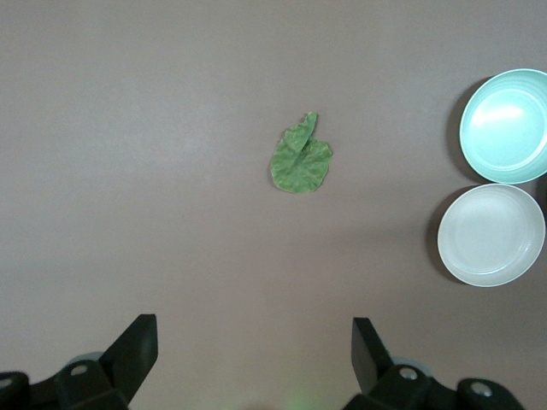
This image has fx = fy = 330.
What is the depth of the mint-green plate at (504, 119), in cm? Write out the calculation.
Actual size ~ 19.0 cm
Edges: (503, 73), (503, 182)
Size in pixels = 182 - 73 = 109 px
Depth = focal length * actual size / size in pixels = 330 * 19.0 / 109 = 57.5 cm
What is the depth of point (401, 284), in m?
0.651
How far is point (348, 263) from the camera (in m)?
0.646
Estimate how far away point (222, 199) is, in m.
0.629
